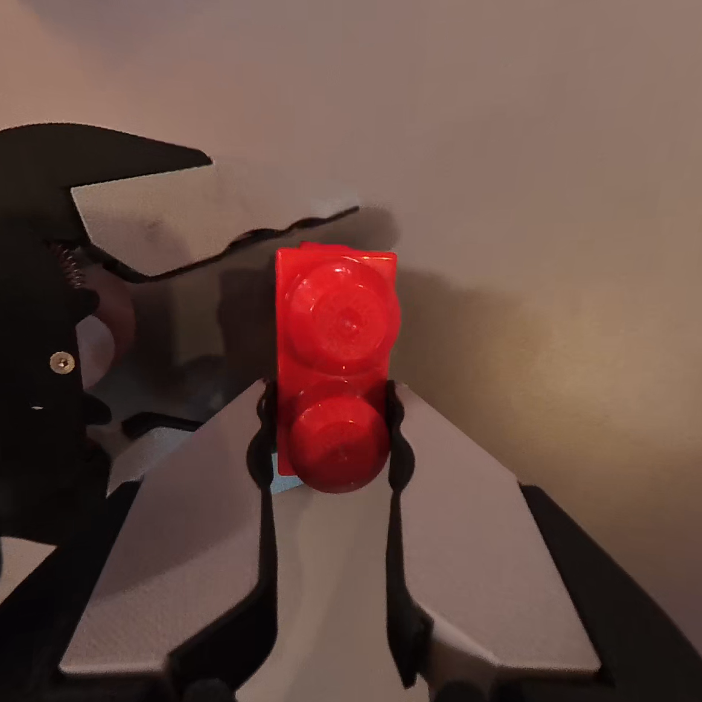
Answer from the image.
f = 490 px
- Distance of pixel 504,48 from the lens?
- 0.211 m.
- Tell me: pixel 630,625 or pixel 583,201, which is nearer the camera?
- Pixel 630,625.
- How much is the distance from pixel 215,513 to pixel 504,48?
- 0.208 m.
- Guess how far pixel 260,103 is from the lens.
- 0.214 m.
- What distance is pixel 455,221 from the camera at?
- 0.213 m.
- Does pixel 502,98 or pixel 215,513 sit farther from the camera?
- Pixel 502,98.
- Distance, pixel 455,221 to pixel 583,201?
- 0.051 m.
